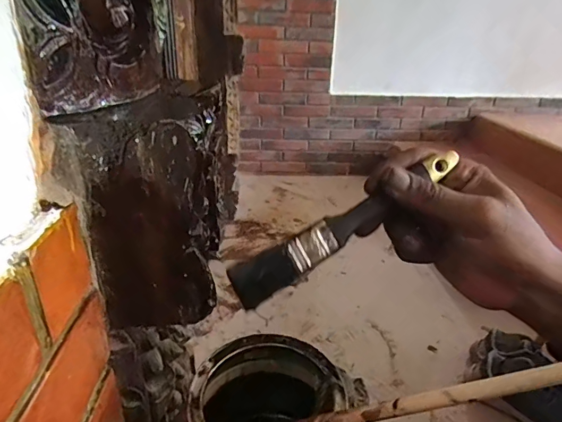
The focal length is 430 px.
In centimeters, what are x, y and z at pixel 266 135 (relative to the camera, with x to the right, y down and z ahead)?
(-7.0, -37.6, 213.2)

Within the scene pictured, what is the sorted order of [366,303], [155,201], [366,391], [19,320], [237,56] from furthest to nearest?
[237,56] → [366,303] → [366,391] → [155,201] → [19,320]

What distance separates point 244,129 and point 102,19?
6.210 feet

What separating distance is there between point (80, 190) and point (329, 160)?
1.935 metres

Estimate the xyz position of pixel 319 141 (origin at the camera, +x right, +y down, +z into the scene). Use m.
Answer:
(0.189, -0.341, 2.096)

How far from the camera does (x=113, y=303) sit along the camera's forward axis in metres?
0.275

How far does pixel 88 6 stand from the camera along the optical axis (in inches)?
9.31

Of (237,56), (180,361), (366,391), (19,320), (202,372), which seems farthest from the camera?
(237,56)

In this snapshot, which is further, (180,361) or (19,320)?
(180,361)

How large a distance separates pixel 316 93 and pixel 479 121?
0.778 meters

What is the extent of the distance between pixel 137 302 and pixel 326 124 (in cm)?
191.2

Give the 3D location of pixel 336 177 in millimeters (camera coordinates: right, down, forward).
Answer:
(276, -165, 2122)

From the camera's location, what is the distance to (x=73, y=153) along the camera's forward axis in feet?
0.772

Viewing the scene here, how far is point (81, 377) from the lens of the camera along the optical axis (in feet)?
0.793

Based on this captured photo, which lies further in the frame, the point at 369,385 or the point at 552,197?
the point at 552,197

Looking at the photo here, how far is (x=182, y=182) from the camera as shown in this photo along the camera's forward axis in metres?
0.247

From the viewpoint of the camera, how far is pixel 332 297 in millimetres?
1258

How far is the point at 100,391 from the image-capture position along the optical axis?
27.2cm

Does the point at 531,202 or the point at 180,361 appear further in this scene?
the point at 531,202

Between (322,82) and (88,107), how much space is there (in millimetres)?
1853

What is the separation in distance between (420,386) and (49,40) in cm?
113.1

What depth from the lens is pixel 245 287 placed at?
27.1 centimetres

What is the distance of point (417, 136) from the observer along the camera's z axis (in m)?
2.094
